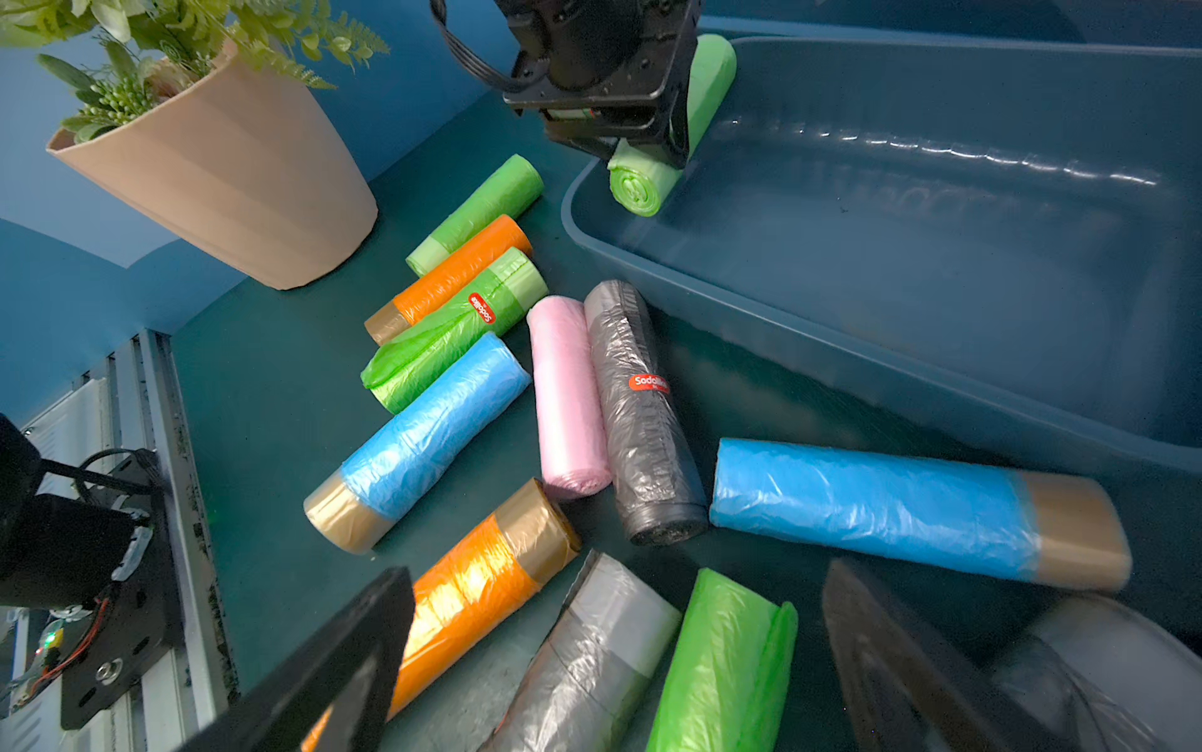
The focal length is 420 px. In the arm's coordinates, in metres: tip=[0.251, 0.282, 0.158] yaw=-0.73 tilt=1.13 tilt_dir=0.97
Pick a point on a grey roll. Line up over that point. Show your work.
Grey roll: at (586, 657)
Spot straight below the gripper: (676, 653)
Error right in the picture ≈ -0.038 m
Error up in the picture ≈ -0.002 m
Picture right, in the arm's axes = (cos(yaw), sin(yaw)) = (cos(-0.73), sin(-0.73)) = (0.745, -0.667)
Picture up, in the arm's axes = (-sin(yaw), cos(yaw)) = (0.667, 0.745)
Move = error right × picture right + error up × picture up = -0.038 × (0.745, -0.667) + (-0.002) × (0.667, 0.745) = (-0.030, 0.024) m
Target = tip + move = (0.251, 0.282) + (-0.030, 0.024) = (0.221, 0.306) m
Distance to move = √((-0.030)² + 0.024²) = 0.038 m
Lined up to begin with (within 0.02 m)? 0.038 ≥ 0.02, so no
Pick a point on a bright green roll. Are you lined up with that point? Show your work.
Bright green roll: at (722, 657)
Spot straight below the gripper: (676, 653)
Error right in the picture ≈ 0.019 m
Error up in the picture ≈ -0.002 m
Picture right, in the arm's axes = (cos(yaw), sin(yaw)) = (cos(-0.73), sin(-0.73)) = (0.745, -0.667)
Picture up, in the arm's axes = (-sin(yaw), cos(yaw)) = (0.667, 0.745)
Move = error right × picture right + error up × picture up = 0.019 × (0.745, -0.667) + (-0.002) × (0.667, 0.745) = (0.013, -0.014) m
Target = tip + move = (0.251, 0.282) + (0.013, -0.014) = (0.264, 0.268) m
Distance to move = √(0.013² + (-0.014)²) = 0.019 m
Lined up (within 0.02 m)? 0.019 < 0.02, so yes
